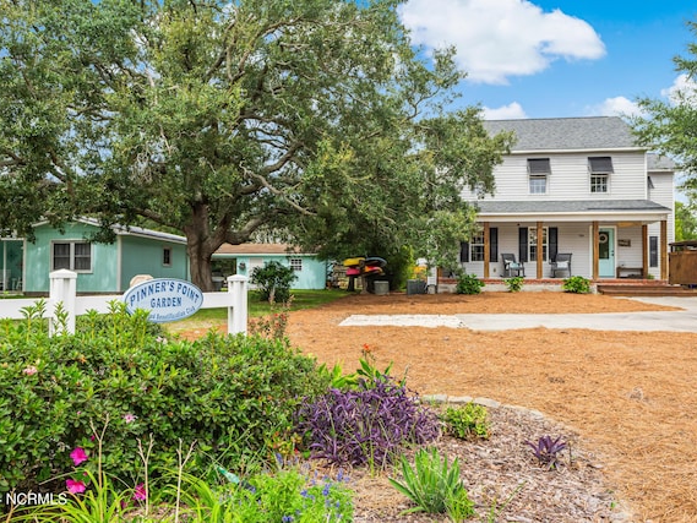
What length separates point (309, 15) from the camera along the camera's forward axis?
44.1 feet

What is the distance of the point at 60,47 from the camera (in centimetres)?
1333

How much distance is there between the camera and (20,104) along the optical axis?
1213cm

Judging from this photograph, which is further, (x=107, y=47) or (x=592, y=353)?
(x=107, y=47)

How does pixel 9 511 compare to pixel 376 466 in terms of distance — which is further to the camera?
pixel 376 466

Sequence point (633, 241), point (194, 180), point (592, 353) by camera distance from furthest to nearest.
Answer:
point (633, 241)
point (194, 180)
point (592, 353)

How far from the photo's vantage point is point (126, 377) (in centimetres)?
245

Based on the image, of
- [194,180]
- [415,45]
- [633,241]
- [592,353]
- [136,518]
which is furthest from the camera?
[633,241]

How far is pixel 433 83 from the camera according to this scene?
1743cm

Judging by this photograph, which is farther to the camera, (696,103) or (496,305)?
(696,103)

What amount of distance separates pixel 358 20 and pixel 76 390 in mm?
13970

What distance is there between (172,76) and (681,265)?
19339 mm

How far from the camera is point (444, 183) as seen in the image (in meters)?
17.4

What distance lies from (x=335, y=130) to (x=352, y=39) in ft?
8.40

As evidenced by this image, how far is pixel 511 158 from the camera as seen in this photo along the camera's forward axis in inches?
860

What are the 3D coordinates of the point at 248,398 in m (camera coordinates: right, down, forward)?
(-0.56, 0.76, 2.82)

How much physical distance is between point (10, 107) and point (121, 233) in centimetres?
841

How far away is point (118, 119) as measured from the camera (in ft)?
40.0

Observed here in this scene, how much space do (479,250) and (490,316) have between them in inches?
394

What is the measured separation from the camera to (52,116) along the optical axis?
12.0m

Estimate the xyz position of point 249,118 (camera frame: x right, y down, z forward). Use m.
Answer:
(-2.93, -4.24, 15.01)

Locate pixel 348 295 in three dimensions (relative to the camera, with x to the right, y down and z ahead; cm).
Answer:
(1, 144, 2125)

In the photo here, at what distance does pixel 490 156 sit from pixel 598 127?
8.34 meters
